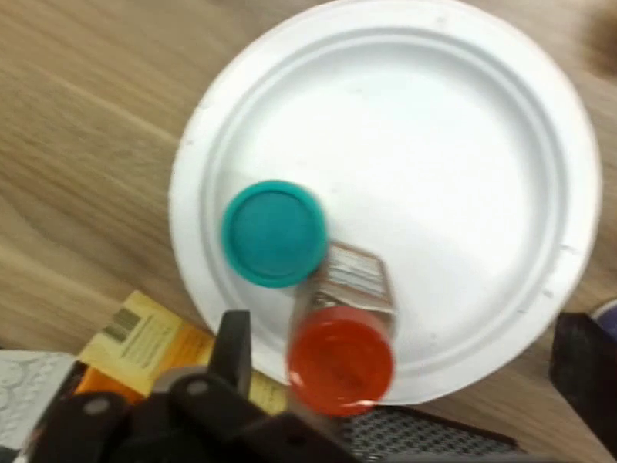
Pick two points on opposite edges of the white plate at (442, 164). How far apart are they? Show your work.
Physical size ~ 22.0 cm
Opposite edges: (178, 147), (594, 240)
Size in pixels = sqrt((594 - 178)**2 + (240 - 147)**2) = 426 px
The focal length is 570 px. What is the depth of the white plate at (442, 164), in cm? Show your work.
Depth = focal length * physical size / size in pixels = 570 * 22.0 / 426 = 29.4 cm
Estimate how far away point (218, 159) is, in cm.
30.1
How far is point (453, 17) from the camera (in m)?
0.262
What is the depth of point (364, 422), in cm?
32.1
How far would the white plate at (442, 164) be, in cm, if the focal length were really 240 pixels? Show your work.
Depth = focal length * physical size / size in pixels = 240 * 22.0 / 426 = 12.4 cm
